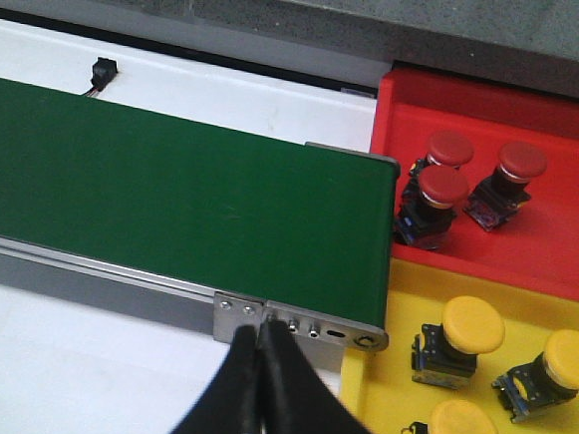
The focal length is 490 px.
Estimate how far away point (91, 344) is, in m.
0.359
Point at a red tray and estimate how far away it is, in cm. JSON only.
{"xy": [531, 253], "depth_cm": 43.3}
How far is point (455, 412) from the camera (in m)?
0.269
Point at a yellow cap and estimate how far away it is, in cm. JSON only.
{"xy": [462, 433], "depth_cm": 26.3}
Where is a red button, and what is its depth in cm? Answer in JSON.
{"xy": [451, 149], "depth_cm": 39.7}
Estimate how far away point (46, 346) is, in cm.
35.6
